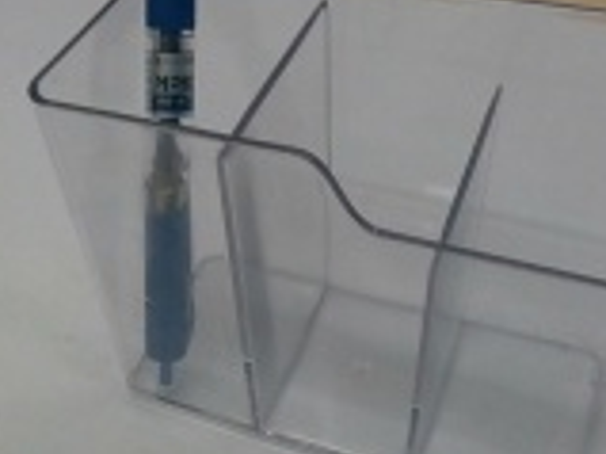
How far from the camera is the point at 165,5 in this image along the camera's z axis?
19.2 cm

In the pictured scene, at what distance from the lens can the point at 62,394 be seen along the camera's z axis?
232 millimetres

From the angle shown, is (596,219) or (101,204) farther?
(596,219)

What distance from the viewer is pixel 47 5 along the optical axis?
39.3 centimetres

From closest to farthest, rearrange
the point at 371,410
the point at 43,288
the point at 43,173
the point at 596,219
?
the point at 371,410 → the point at 596,219 → the point at 43,288 → the point at 43,173

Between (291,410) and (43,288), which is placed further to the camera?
(43,288)

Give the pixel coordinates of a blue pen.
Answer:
(165, 120)

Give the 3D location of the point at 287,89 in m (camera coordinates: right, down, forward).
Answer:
(-0.004, -0.029, 0.181)

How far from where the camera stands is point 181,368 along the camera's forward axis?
0.212m

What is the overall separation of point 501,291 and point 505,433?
47mm

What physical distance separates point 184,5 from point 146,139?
50 millimetres

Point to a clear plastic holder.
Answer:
[417, 291]

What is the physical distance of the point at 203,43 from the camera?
21.9 cm

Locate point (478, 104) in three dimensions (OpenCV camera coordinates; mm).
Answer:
(41, -28, 203)

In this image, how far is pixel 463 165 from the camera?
0.215 meters

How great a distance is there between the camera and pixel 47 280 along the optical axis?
265 mm

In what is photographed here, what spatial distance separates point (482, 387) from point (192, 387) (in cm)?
8.0

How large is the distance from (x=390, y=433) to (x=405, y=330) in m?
0.042

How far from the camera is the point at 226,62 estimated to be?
0.725 ft
